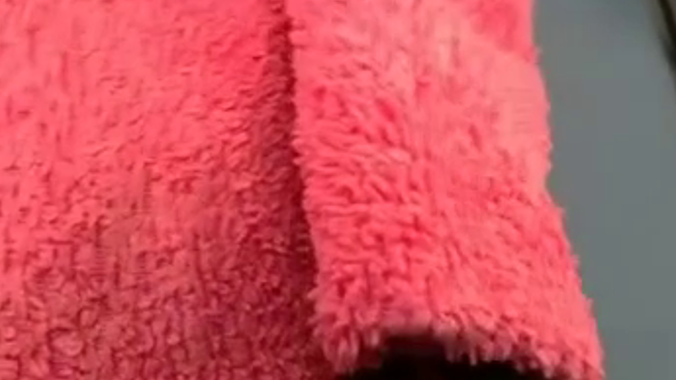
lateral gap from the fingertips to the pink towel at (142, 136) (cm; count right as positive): -4.9
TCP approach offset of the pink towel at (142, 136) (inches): 0.4
